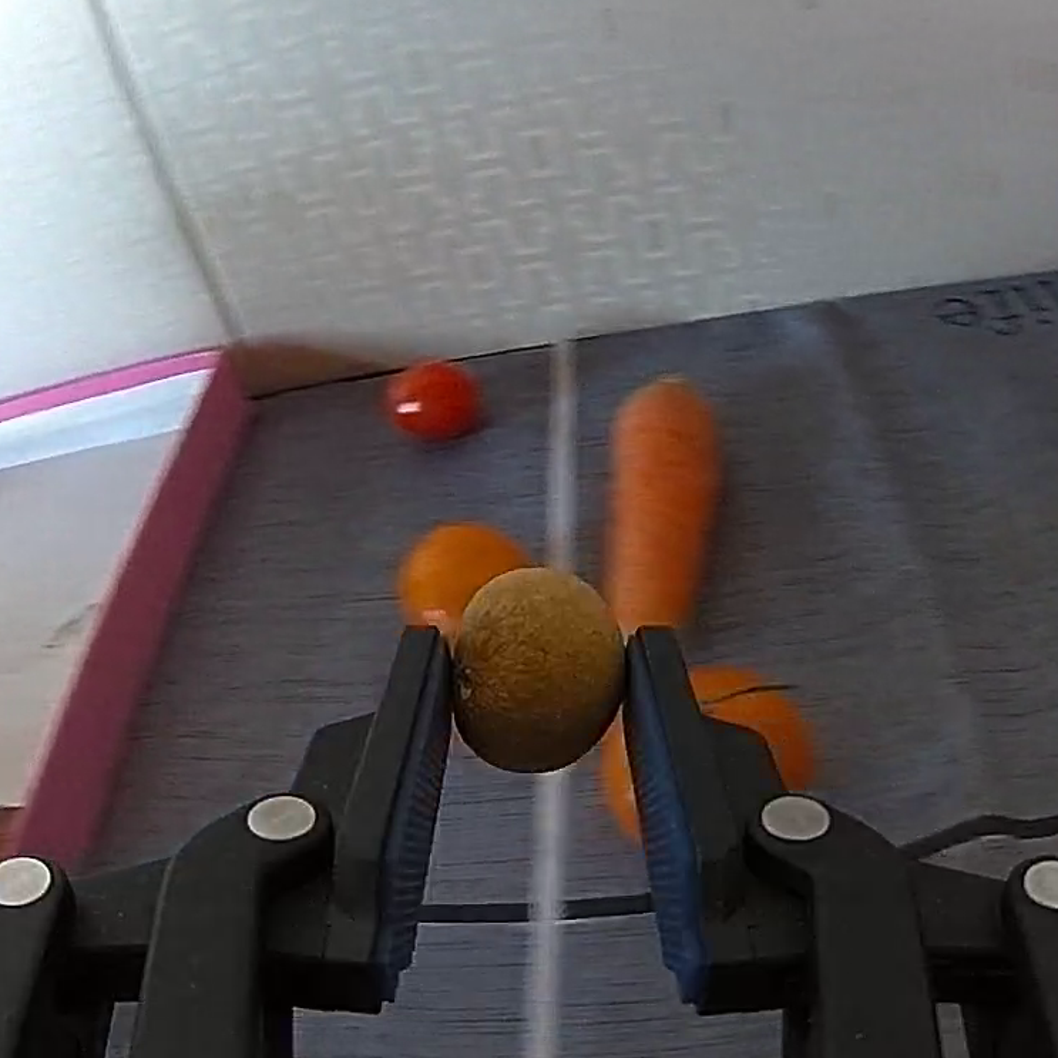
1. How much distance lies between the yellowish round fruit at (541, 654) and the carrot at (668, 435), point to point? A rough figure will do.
Estimated: 13 cm.
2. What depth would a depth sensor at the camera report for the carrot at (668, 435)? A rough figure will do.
Looks like 23 cm.
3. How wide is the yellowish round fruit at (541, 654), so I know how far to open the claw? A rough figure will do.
About 2 cm across.
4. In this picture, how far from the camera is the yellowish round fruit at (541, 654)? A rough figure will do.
It's about 11 cm away.
